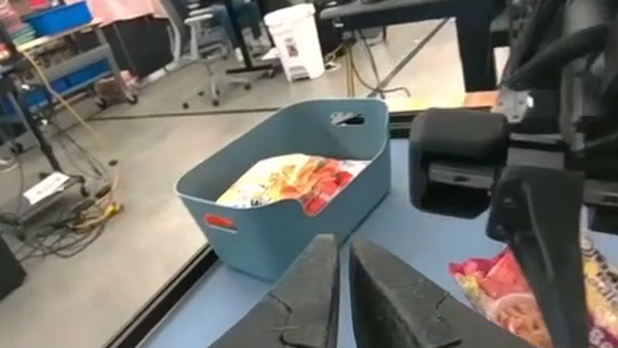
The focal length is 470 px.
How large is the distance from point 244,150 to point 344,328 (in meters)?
0.577

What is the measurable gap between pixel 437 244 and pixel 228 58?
4915mm

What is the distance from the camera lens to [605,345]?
0.912 ft

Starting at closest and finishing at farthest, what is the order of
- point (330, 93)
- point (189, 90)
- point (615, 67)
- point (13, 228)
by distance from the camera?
point (615, 67)
point (13, 228)
point (330, 93)
point (189, 90)

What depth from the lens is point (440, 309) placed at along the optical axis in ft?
0.228

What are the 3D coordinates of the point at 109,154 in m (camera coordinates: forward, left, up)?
(3.887, 1.669, 0.163)

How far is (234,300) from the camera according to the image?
53.6 cm

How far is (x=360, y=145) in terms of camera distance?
687 mm

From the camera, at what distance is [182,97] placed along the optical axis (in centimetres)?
479.8

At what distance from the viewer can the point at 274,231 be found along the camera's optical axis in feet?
1.615

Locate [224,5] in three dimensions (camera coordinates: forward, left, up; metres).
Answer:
(4.365, 0.795, 1.580)

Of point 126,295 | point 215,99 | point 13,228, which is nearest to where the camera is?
point 126,295

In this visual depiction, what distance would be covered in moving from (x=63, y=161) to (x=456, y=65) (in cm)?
315.0

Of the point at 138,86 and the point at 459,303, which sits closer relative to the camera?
the point at 459,303

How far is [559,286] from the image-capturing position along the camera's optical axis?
172mm

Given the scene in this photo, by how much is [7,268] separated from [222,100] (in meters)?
2.435

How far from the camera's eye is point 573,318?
0.166m

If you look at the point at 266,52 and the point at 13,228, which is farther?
the point at 266,52

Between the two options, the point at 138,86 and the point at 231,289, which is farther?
the point at 138,86

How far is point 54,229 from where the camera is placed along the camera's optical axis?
2.877 meters

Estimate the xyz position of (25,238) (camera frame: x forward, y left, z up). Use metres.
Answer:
(2.852, 1.754, -0.399)

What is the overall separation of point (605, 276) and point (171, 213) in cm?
257.0

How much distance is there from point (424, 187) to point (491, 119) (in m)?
0.043
